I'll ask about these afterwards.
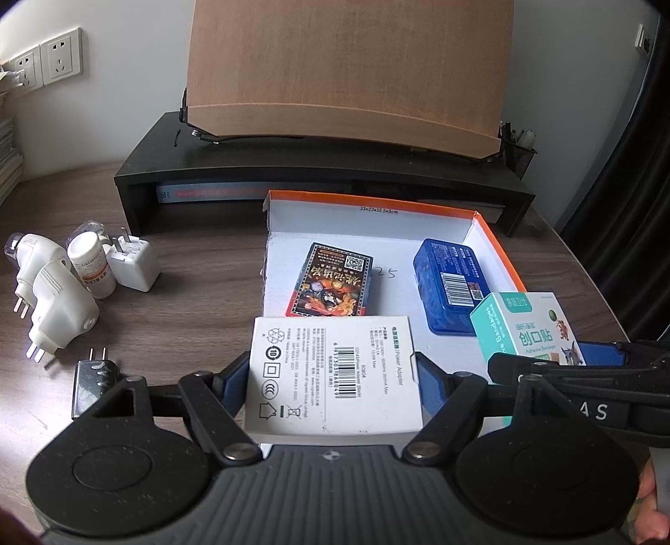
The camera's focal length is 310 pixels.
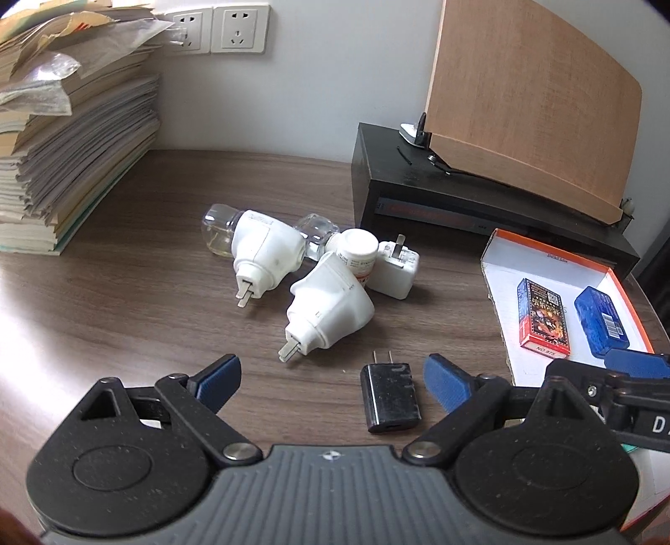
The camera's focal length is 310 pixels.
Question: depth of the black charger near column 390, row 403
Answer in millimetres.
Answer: 192

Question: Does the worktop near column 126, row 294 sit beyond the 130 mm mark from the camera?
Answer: yes

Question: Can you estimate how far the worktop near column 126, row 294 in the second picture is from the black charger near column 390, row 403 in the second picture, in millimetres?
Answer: 240

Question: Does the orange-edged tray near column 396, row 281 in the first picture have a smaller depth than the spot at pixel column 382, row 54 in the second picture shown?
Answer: yes

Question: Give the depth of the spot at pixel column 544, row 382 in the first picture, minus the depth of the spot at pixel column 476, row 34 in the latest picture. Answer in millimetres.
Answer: -165

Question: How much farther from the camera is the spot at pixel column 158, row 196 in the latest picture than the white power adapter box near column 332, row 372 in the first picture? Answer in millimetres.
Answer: 218

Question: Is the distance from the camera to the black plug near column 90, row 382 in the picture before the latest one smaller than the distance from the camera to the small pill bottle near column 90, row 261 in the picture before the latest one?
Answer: yes

